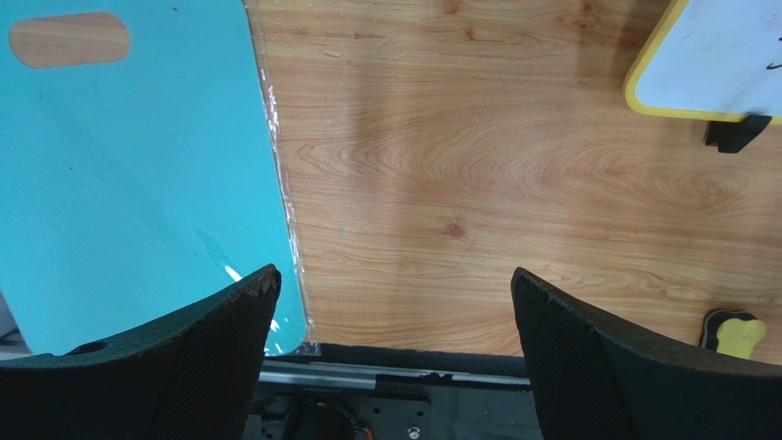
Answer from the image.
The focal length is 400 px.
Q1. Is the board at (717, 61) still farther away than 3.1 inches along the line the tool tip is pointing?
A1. yes

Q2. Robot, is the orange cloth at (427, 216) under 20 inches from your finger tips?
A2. not in frame

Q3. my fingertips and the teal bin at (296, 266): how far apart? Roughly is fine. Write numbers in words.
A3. not in frame

